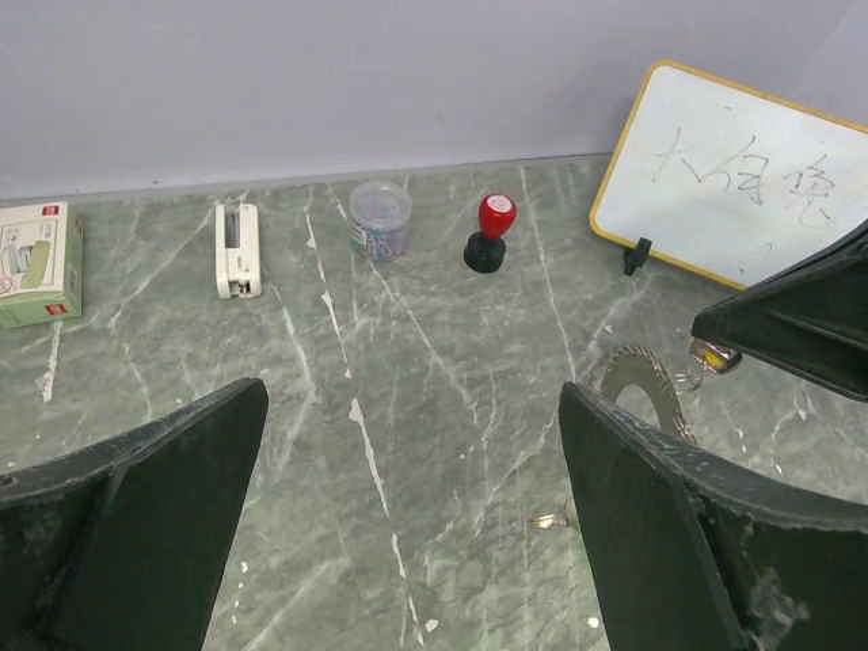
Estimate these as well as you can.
The photo shows the small box at (41, 236), relative to the white clip, on the left.
Moving the white clip over to the whiteboard at (739, 182) requires a horizontal shift in the frame to the right.
